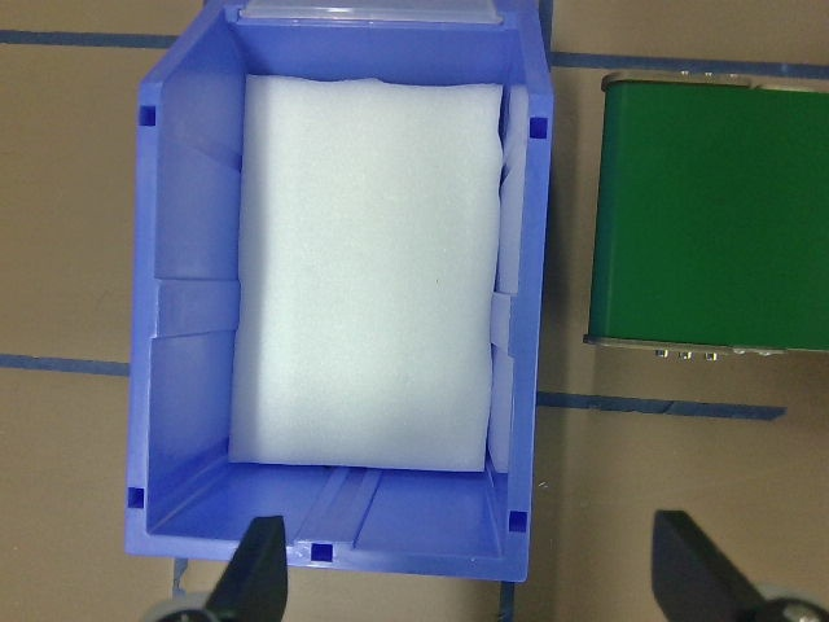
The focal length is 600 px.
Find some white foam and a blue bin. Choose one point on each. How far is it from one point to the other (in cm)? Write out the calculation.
White foam: pixel (369, 226), depth ≈ 38.5 cm
Blue bin: pixel (355, 518), depth ≈ 32.3 cm
Offset across the image ≈ 16.7 cm
Depth offset = 38.5 - 32.3 = 6.2 cm
Straight-line distance = √(offset across the image² + depth offset²) = √(16.7² + 6.2²) = 17.8 cm
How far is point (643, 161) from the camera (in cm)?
34.1
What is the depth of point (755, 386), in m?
0.406
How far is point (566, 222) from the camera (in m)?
0.412
